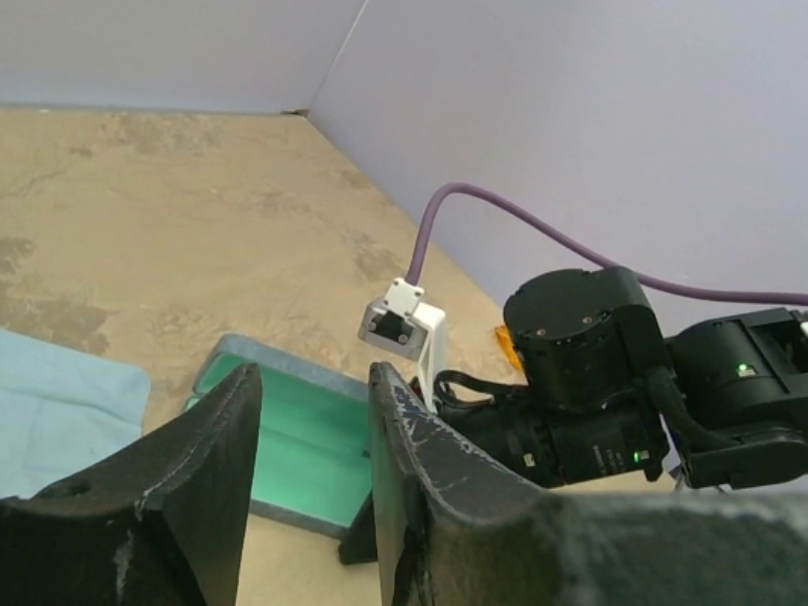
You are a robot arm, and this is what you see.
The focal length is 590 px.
| left or right the light blue cleaning cloth located at (6, 411) | left |
| the light blue cleaning cloth located at (6, 411) distance from lens | 36 cm |
